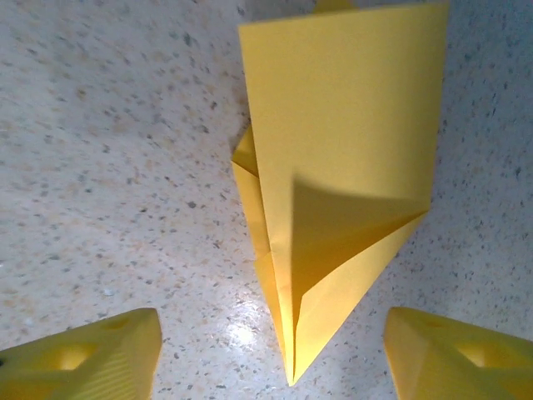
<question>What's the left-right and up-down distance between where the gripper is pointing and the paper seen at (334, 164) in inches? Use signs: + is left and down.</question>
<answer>-1.1, -1.0</answer>
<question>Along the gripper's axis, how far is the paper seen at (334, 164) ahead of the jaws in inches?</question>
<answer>2.5</answer>
